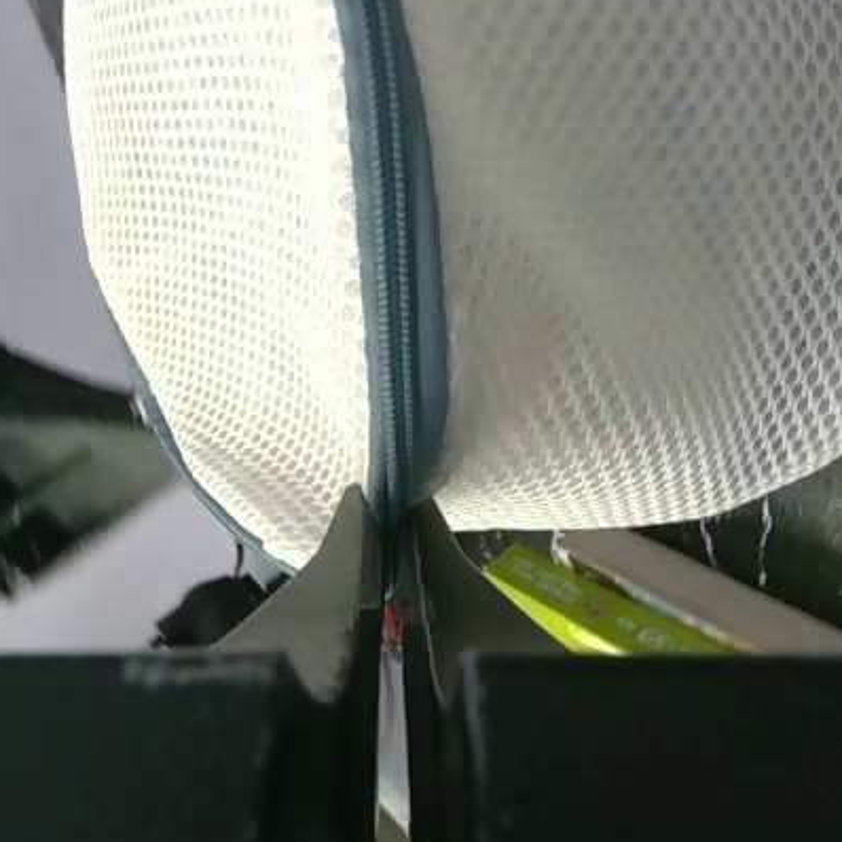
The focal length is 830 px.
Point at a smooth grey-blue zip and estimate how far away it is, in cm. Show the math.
Position in the image: (392, 191)
Endpoints: (357, 201), (435, 192)
Apparent size = sqrt((435 - 357)^2 + (201 - 192)^2) = 79 px
Actual size ≈ 1.0 cm
Depth = focal length * actual size / apparent size = 830 * 1.0 / 79 = 10.5 cm
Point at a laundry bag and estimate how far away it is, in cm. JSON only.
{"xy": [671, 191], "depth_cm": 12.5}
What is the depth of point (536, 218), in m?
0.117
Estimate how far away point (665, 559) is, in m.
0.330
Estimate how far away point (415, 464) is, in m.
0.120
